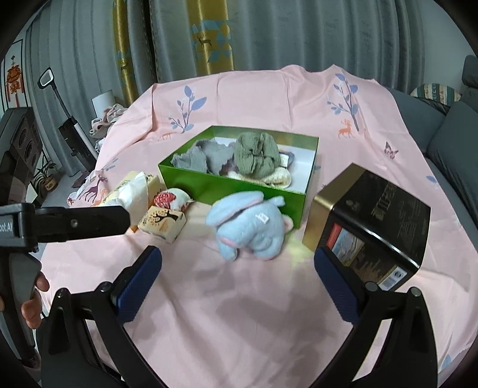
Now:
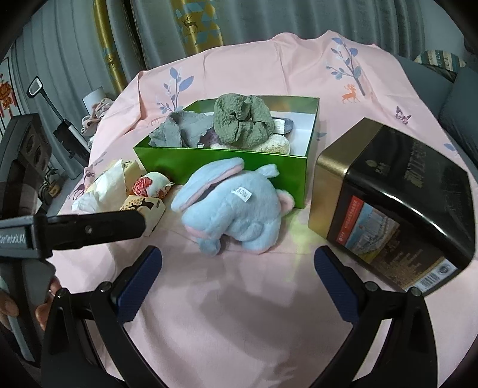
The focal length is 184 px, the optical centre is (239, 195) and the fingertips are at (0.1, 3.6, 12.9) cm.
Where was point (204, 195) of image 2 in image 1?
[234, 216]
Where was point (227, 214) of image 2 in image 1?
[252, 231]
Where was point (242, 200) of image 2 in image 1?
[262, 222]
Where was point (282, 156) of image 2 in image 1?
[288, 190]
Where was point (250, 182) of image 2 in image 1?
[267, 210]
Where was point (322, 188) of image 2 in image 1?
[315, 217]
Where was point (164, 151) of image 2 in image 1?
[188, 172]
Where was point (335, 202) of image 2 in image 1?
[323, 227]
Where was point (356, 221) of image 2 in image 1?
[336, 240]
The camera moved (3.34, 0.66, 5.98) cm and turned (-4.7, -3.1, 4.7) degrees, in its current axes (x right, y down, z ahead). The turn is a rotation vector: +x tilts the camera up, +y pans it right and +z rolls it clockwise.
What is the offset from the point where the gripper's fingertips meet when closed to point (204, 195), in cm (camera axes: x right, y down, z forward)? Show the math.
Match in image 1: (234, 216)
Lens distortion: small
Without the rotation = (234, 216) rotated by (4.7, 3.1, -4.7) degrees = (245, 201)
Disparity in x = 245 − 204 = 41 px
Pixels from centre = 245 − 239 = 6 px
Depth = (focal length × move right − pixels from centre × move ahead) ÷ disparity = (184 × 3.34 − 6 × 5.98) ÷ 41 = (614.56 − 35.88) ÷ 41 = 578.68 ÷ 41 = 14.1 cm
Right of the camera = (x − centre x) × depth ÷ focal length = (204 − 239) × 14.1 ÷ 184 = -2.7 cm
Down from the camera = (y − centre y) × depth ÷ focal length = (195 − 195) × 14.1 ÷ 184 = 0.0 cm
Offset = (right, down, depth) − fingertips = (-2.7, 0.0, 14.1) − (0.1, 3.6, 12.9) = (-2.8, -3.6, 1.2) cm
Between the fingers? no
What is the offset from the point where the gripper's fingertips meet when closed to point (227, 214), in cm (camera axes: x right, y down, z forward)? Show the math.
Match in image 1: (252, 231)
Lens distortion: small
Without the rotation = (252, 231) rotated by (4.7, 3.1, -4.7) degrees = (264, 214)
Disparity in x = 264 − 227 = 37 px
Pixels from centre = 264 − 239 = 25 px
Depth = (focal length × move right − pixels from centre × move ahead) ÷ disparity = (184 × 3.34 − 25 × 5.98) ÷ 37 = (614.56 − 149.5) ÷ 37 = 465.06 ÷ 37 = 12.6 cm
Right of the camera = (x − centre x) × depth ÷ focal length = (227 − 239) × 12.6 ÷ 184 = -0.8 cm
Down from the camera = (y − centre y) × depth ÷ focal length = (214 − 195) × 12.6 ÷ 184 = 1.3 cm
Offset = (right, down, depth) − fingertips = (-0.8, 1.3, 12.6) − (0.1, 3.6, 12.9) = (-0.9, -2.3, -0.3) cm
Between the fingers? no
